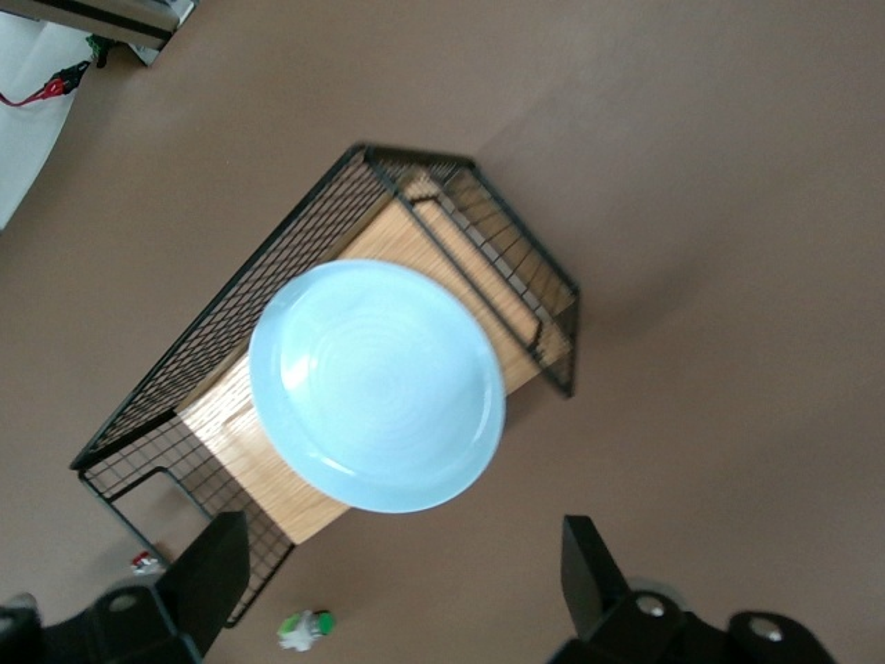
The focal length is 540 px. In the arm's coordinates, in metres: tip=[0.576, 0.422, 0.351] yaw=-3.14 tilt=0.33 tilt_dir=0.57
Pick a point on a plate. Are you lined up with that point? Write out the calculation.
Plate: at (379, 397)
Spot straight below the gripper: (496, 368)
Gap right in the picture: about -0.074 m
Gap up in the picture: about -0.029 m
Picture right, in the arm's axes = (cos(yaw), sin(yaw)) = (cos(-3.14), sin(-3.14)) = (-1.000, -0.002)
Picture up, in the arm's axes = (-sin(yaw), cos(yaw)) = (0.002, -1.000)
Move = gap right * picture right + gap up * picture up = -0.074 * (-1.000, -0.002) + (-0.029) * (0.002, -1.000) = (0.074, 0.029) m
Target = tip + move = (0.576, 0.422) + (0.074, 0.029) = (0.650, 0.451) m
Distance to move = sqrt(0.074^2 + 0.029^2) = 0.079 m
Lined up (within 0.02 m)? 0.079 >= 0.02, so no
